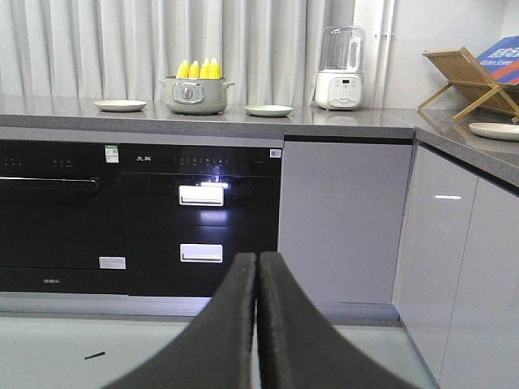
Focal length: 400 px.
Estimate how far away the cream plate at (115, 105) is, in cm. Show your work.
Real size: about 17.7 cm
Edges: (96, 105), (144, 105)
Apparent size = 144 - 96 = 48 px
Distance from the camera = focal length * real size / apparent size = 400 * 17.7 / 48 = 147.5 cm
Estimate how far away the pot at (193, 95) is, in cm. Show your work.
Real size: about 23.4 cm
Edges: (165, 95), (226, 97)
Apparent size = sqrt((226 - 165)^2 + (97 - 95)^2) = 61 px
Distance from the camera = focal length * real size / apparent size = 400 * 23.4 / 61 = 153.4 cm
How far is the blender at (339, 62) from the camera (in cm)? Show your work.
Real size: about 36.0 cm
Edges: (338, 108), (341, 26)
Apparent size = sqrt((341 - 338)^2 + (108 - 26)^2) = 82 px
Distance from the camera = focal length * real size / apparent size = 400 * 36.0 / 82 = 175.6 cm
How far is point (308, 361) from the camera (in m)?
0.065
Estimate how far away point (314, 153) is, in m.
1.447
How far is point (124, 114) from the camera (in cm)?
148.6
